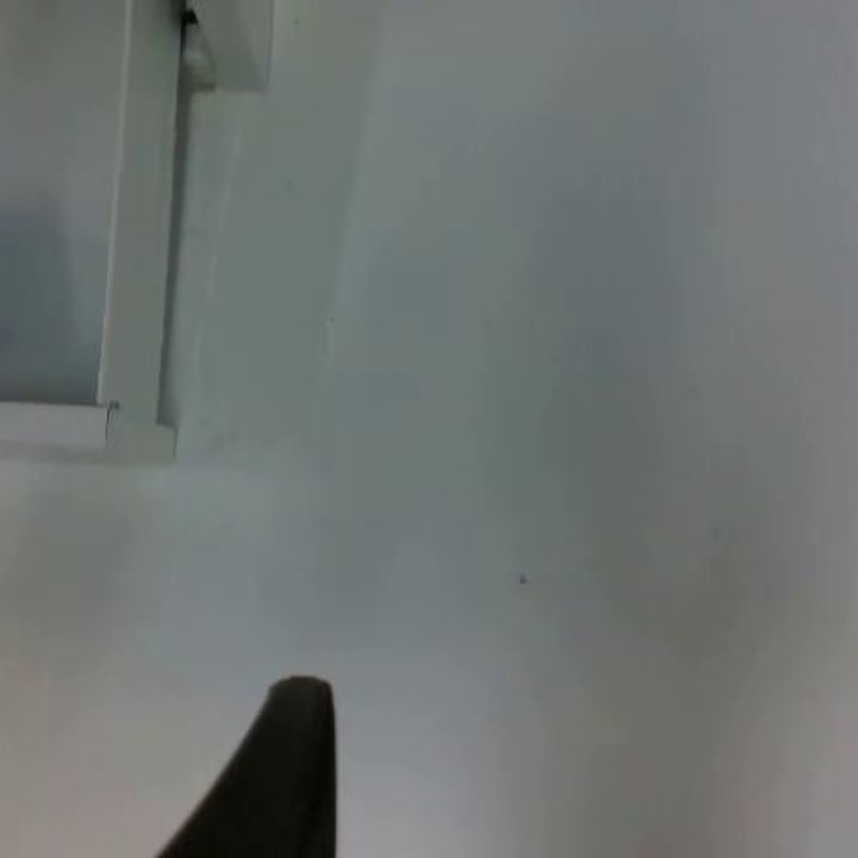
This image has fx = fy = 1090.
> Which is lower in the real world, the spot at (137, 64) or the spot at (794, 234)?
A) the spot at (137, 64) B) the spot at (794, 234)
B)
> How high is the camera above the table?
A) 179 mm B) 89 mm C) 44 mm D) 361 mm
D)
